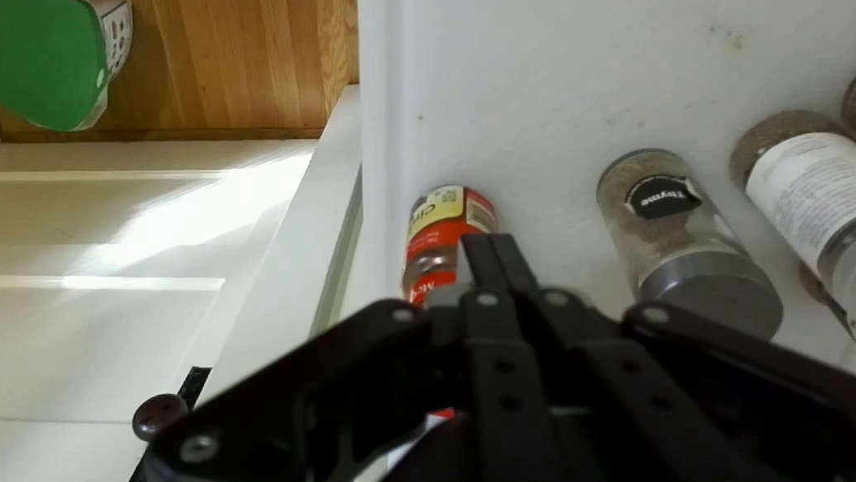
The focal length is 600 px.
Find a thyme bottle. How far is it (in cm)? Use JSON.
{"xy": [666, 218], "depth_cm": 22.9}
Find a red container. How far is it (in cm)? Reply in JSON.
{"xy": [437, 231], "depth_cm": 26.0}
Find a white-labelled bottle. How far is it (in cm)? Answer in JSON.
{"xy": [826, 186], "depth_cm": 21.7}
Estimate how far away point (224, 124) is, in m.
1.382
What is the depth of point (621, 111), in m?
0.269
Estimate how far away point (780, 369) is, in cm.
10.3
